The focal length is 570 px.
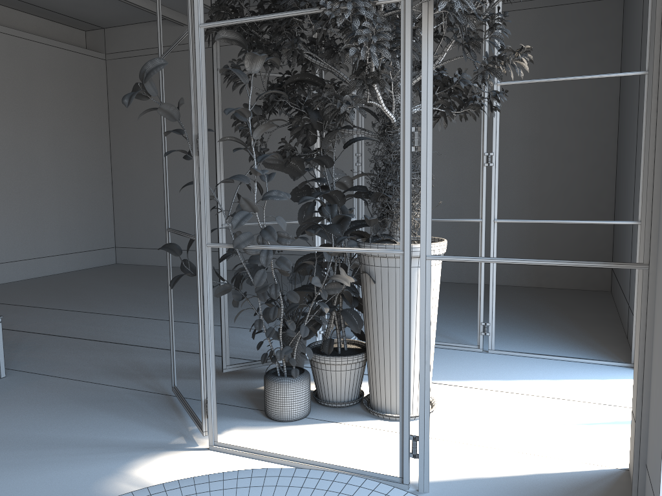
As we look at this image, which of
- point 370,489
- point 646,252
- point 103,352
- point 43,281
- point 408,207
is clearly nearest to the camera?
point 370,489

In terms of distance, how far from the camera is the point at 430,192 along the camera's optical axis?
2.54 meters

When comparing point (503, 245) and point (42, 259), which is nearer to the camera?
point (503, 245)

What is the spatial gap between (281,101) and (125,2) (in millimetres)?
6051

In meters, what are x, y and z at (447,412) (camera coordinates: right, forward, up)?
(0.74, 3.64, -1.04)

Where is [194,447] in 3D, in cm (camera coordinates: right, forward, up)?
(-75, 318, -111)

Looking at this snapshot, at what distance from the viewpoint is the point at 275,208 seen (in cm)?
946

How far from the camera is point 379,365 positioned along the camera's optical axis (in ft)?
11.6

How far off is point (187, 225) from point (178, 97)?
223cm

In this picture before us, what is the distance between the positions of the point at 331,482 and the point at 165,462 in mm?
1332

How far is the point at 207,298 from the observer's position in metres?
3.05

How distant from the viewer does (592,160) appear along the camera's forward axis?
7.55 m

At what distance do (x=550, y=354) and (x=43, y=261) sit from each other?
8027 mm

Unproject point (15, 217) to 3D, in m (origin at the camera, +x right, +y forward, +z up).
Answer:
(-4.89, 8.90, 0.48)

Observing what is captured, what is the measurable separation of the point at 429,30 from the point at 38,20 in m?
9.45

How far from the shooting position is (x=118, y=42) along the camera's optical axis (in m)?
10.3

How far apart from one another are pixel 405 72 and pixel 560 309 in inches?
192

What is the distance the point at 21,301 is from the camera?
736 centimetres

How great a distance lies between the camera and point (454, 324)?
5917 mm

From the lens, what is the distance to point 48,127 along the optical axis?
941cm

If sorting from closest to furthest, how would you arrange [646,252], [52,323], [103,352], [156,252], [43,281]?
1. [646,252]
2. [103,352]
3. [52,323]
4. [43,281]
5. [156,252]

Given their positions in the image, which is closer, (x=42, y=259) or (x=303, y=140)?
(x=303, y=140)

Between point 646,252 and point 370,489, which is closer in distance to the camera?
point 370,489
